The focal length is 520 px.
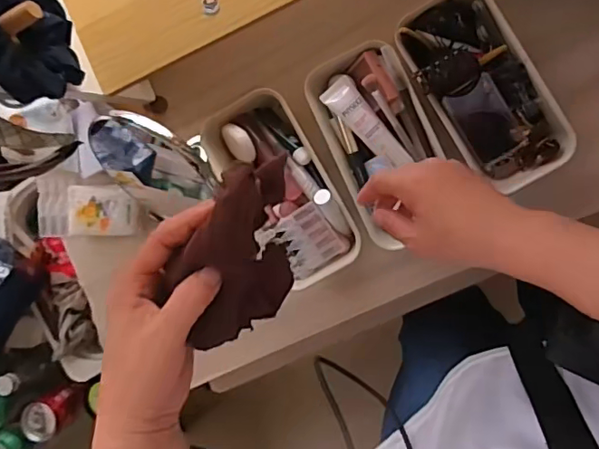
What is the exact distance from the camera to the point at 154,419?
0.35 meters

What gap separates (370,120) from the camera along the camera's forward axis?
492mm

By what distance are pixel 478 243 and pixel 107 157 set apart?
69.3 cm

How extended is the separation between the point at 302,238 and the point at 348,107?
0.463ft

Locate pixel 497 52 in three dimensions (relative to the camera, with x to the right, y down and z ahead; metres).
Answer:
(0.189, -0.164, 0.457)

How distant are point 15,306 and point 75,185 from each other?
0.921ft

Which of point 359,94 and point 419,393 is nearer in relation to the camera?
point 359,94

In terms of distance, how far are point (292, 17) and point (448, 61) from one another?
0.617 feet

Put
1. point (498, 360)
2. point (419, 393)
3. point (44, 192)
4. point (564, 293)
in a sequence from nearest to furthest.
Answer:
point (564, 293)
point (498, 360)
point (419, 393)
point (44, 192)

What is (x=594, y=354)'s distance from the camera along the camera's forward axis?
314mm

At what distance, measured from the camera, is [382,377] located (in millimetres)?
729

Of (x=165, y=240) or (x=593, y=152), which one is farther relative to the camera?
(x=593, y=152)

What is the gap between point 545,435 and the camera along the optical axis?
0.37 m

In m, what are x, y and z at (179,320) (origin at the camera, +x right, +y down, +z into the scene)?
(-0.068, 0.054, 0.327)

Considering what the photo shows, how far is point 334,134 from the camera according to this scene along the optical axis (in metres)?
0.51

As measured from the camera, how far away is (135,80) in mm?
504

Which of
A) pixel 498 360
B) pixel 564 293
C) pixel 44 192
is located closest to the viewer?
pixel 564 293

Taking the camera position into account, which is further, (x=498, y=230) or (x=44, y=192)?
(x=44, y=192)

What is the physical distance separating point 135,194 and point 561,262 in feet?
1.48

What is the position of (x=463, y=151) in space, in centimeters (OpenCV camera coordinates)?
(16.0, -7.1, 48.3)

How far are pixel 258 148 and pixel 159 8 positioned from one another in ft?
0.53

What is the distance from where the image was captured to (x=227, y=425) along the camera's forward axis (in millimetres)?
1226

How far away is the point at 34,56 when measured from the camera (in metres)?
0.40
